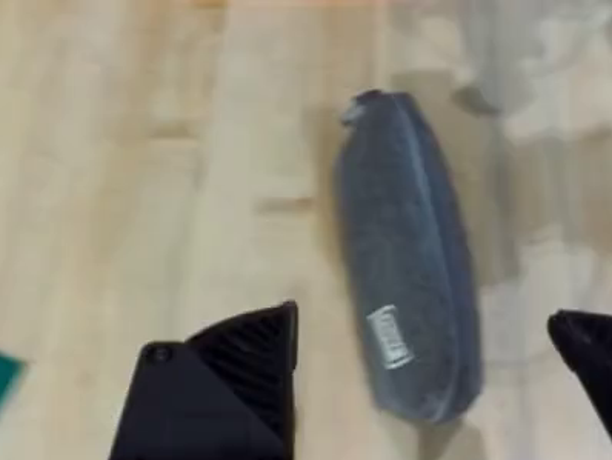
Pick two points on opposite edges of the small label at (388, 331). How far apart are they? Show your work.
Real size ≈ 3.7 cm
Endpoints: (380, 309), (400, 364)
Size in pixels = √((400 − 380)² + (364 − 309)²) = 59 px
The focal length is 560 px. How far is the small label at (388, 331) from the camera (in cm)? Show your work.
Depth = focal length × real size ÷ size in pixels = 560 × 3.7 ÷ 59 = 35.1 cm
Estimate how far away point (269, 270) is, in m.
0.418
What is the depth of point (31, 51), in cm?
48.4
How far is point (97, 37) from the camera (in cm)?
49.3
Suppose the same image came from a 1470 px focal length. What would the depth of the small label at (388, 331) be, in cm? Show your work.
Depth = focal length × real size ÷ size in pixels = 1470 × 3.7 ÷ 59 = 92.2 cm
